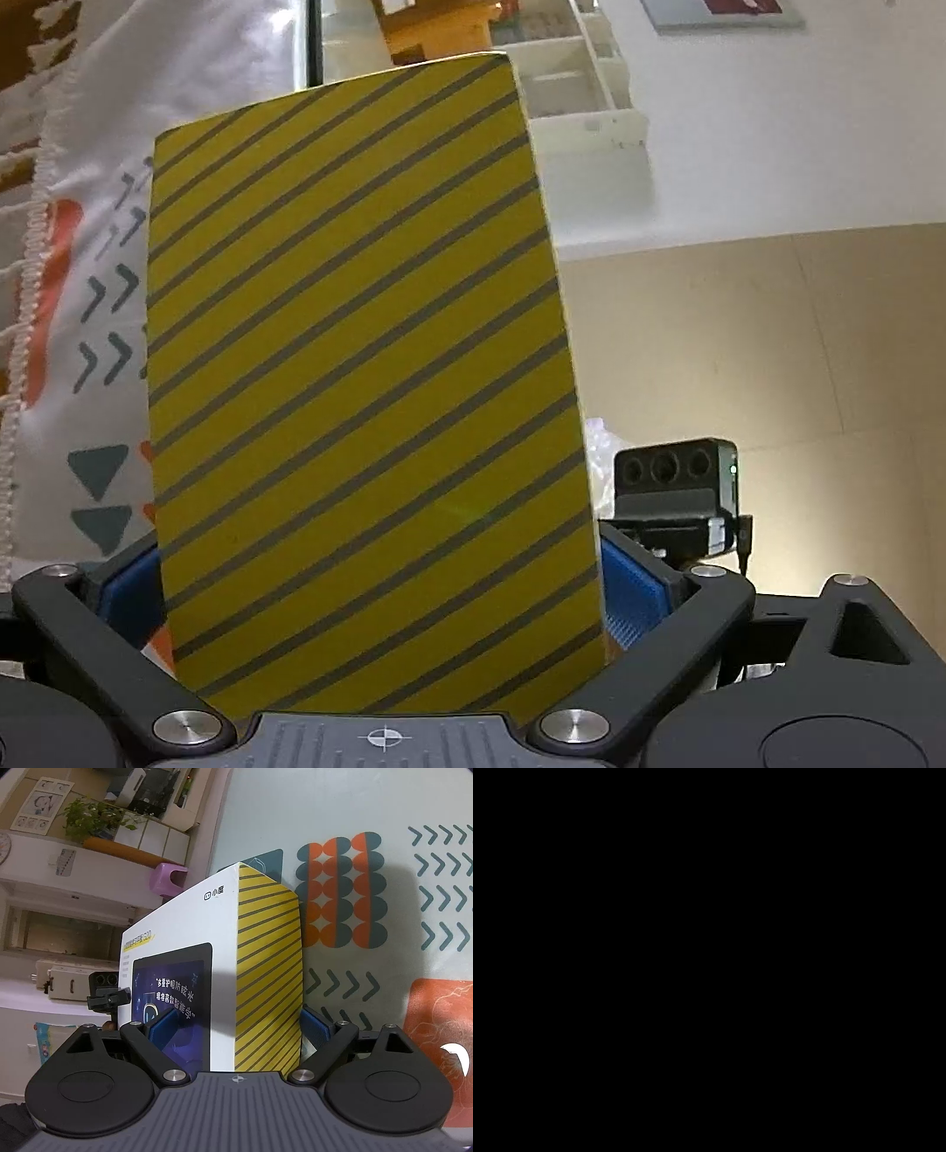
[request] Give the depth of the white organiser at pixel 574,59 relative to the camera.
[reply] 175.6 centimeters
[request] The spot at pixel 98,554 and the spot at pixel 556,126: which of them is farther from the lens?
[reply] The spot at pixel 556,126
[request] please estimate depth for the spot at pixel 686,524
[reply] 38.1 centimeters
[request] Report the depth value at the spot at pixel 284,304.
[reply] 10.6 centimeters
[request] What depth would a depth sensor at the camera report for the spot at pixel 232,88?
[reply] 23.5 centimeters
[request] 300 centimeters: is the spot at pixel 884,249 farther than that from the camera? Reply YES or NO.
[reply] NO
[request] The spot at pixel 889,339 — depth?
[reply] 146.7 centimeters
